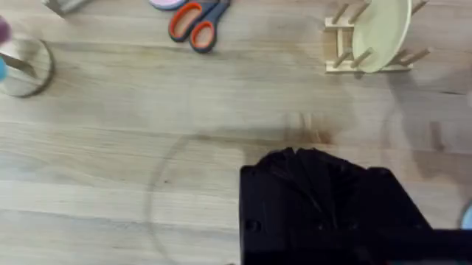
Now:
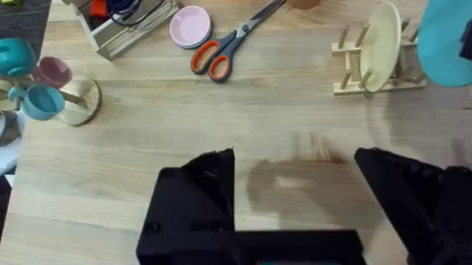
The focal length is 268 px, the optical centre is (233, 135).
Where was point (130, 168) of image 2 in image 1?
[97, 149]
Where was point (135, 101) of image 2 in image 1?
[99, 70]
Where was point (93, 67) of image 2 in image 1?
[39, 23]
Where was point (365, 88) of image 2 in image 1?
[358, 68]
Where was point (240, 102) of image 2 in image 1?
[225, 77]
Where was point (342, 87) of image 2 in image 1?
[335, 66]
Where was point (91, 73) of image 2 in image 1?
[36, 31]
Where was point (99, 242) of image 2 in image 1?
[63, 233]
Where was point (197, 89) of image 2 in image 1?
[175, 59]
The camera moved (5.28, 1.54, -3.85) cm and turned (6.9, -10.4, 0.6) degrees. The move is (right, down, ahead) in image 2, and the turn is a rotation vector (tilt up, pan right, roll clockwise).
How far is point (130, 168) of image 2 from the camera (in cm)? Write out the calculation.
Match in image 1: (97, 149)
Lens distortion: small
With the camera's turn undone = (97, 149) rotated by (-6.9, 10.4, -0.6) degrees = (153, 181)
Parallax in x = 153 − 130 = 23 px
Pixels from centre = 153 − 233 = -80 px
Depth = (focal length × move right − pixels from centre × move ahead) / parallax = (268 × 5.28 − (-80) × (-3.85)) / 23 = (1415.04 − 308) / 23 = 1107.04 / 23 = 48.1 cm
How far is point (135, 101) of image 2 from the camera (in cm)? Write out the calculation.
Match in image 1: (99, 70)
Lens distortion: small
With the camera's turn undone = (99, 70) rotated by (-6.9, 10.4, -0.6) degrees = (157, 108)
Parallax in x = 157 − 135 = 22 px
Pixels from centre = 157 − 233 = -76 px
Depth = (focal length × move right − pixels from centre × move ahead) / parallax = (268 × 5.28 − (-76) × (-3.85)) / 22 = (1415.04 − 292.6) / 22 = 1122.44 / 22 = 51.0 cm
